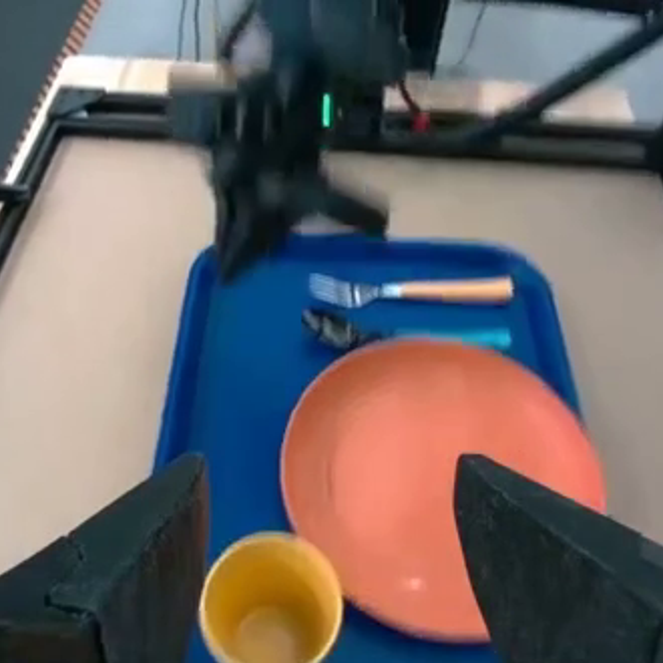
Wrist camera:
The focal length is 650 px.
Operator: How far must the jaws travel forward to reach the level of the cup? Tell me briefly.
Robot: About 0.311 meters.
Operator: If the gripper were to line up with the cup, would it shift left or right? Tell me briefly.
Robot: Left, I think.
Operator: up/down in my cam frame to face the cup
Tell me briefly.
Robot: Move the hand down.
